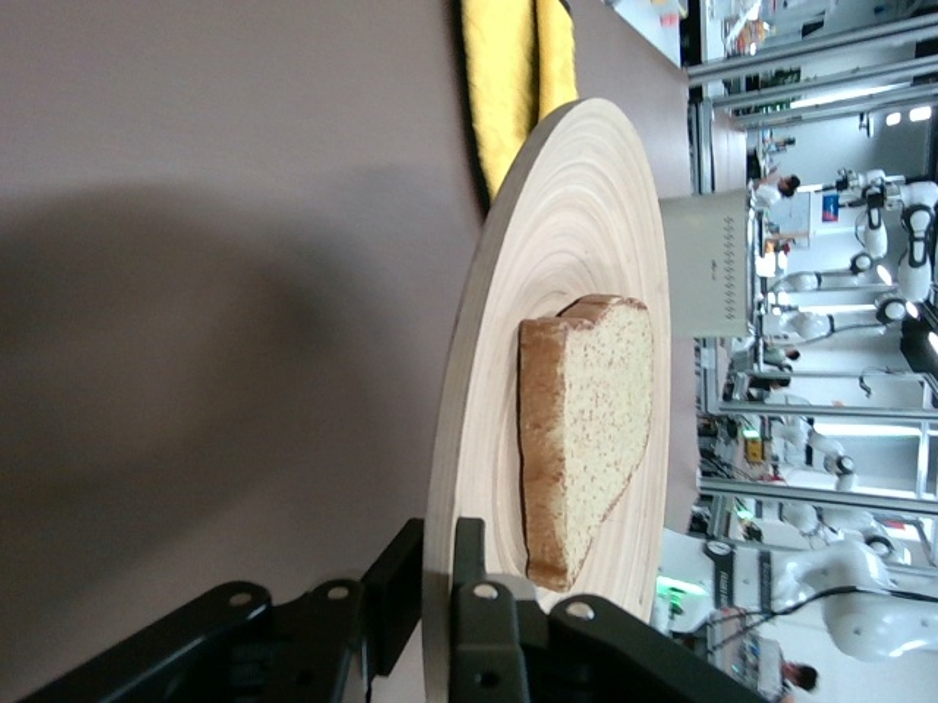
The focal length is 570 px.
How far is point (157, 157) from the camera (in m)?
0.221
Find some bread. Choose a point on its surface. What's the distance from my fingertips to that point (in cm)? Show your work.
Where the fingertips would meet: pixel (438, 572), depth: about 16.4 cm
Bread: pixel (584, 359), depth: about 22.6 cm
Forward = object depth - fingertip depth = 22.6 - 16.4 = 6.2 cm
Right of the fingertips: about 5.4 cm
Down from the fingertips: about -6.2 cm
Straight-line distance = sqrt(forward^2 + right^2 + down^2) = sqrt(6.2^2 + 5.4^2 + (-6.2)^2) = 10.3 cm
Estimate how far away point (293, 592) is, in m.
0.283
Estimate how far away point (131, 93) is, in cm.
21.2
